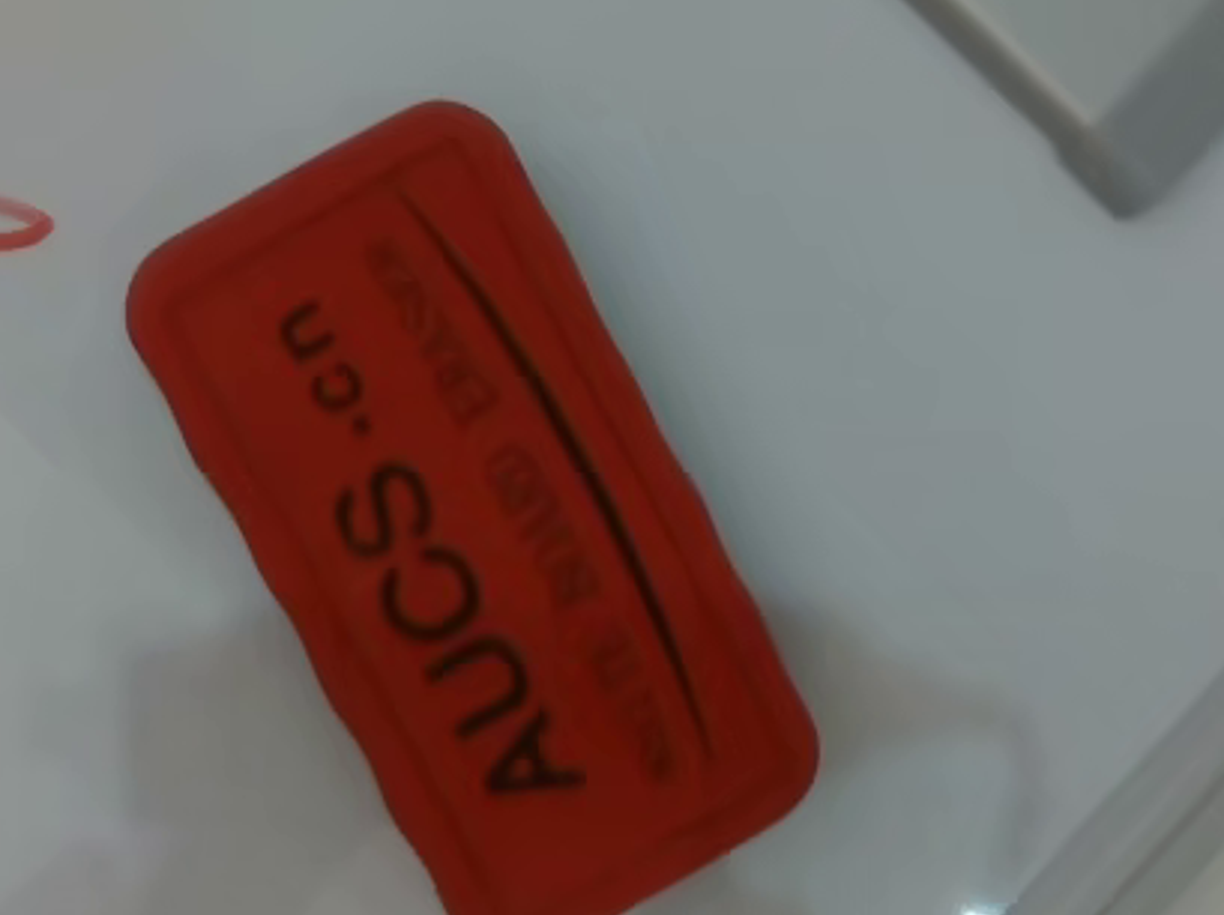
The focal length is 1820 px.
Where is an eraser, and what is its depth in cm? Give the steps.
Position in the image: (594, 698)
Endpoints: (287, 178), (666, 884)
Apparent span = sqrt((666 - 287)^2 + (884 - 178)^2) = 801 px
True span ≈ 11.2 cm
Distance = focal length * true span / apparent span = 1820 * 11.2 / 801 = 25.4 cm
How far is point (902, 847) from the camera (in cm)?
28.2
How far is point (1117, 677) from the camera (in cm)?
28.3
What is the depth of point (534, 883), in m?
0.257
